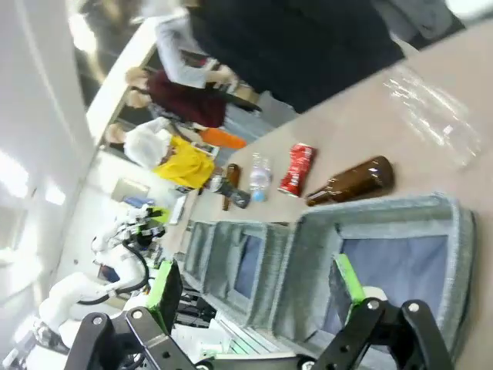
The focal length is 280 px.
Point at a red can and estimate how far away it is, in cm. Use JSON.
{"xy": [302, 153], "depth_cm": 63.9}
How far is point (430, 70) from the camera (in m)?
0.384
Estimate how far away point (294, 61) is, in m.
0.695
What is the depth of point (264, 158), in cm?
92.2
